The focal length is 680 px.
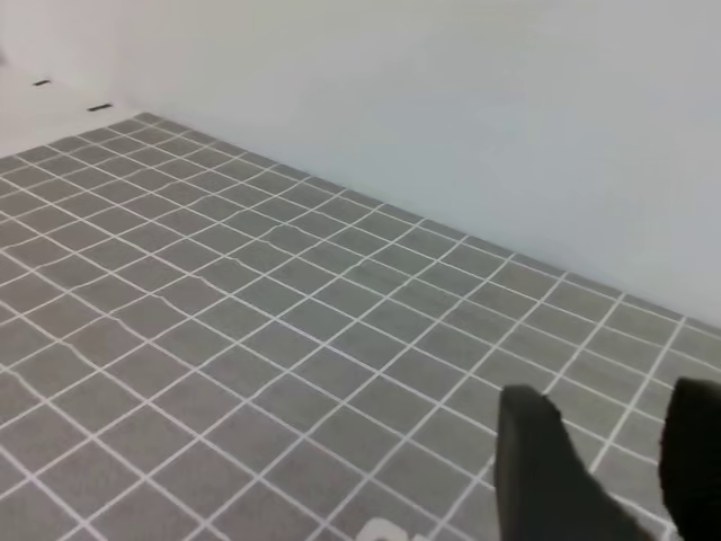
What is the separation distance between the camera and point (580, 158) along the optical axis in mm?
536

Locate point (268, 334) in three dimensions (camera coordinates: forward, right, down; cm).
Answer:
(48.8, -5.7, 3.2)

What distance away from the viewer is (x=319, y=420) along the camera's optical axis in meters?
0.42

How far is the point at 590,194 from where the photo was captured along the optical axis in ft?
1.79

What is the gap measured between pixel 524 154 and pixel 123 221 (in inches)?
13.93

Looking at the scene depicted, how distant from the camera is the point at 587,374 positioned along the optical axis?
46.7 centimetres

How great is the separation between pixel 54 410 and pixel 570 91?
0.42 meters

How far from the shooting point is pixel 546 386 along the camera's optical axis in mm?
455

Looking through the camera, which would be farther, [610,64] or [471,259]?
[471,259]

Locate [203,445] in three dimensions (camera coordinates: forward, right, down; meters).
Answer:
(0.397, -0.084, 0.090)

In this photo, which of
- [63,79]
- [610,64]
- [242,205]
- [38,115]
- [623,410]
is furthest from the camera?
[63,79]

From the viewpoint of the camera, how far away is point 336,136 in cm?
68.0

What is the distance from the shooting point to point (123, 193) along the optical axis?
0.66 metres

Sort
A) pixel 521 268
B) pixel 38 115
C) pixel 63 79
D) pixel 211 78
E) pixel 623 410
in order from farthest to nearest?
pixel 63 79, pixel 38 115, pixel 211 78, pixel 521 268, pixel 623 410

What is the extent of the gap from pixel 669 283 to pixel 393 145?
266mm

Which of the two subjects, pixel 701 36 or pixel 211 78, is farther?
pixel 211 78

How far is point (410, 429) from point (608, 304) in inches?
8.69

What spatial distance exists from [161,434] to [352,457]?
11.2 cm

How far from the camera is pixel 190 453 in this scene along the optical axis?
1.283 feet

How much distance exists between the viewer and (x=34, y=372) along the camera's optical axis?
44.3cm

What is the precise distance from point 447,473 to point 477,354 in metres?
0.11

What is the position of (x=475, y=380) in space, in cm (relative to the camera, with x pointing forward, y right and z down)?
(45.6, 8.5, 6.1)

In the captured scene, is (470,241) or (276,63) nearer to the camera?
(470,241)
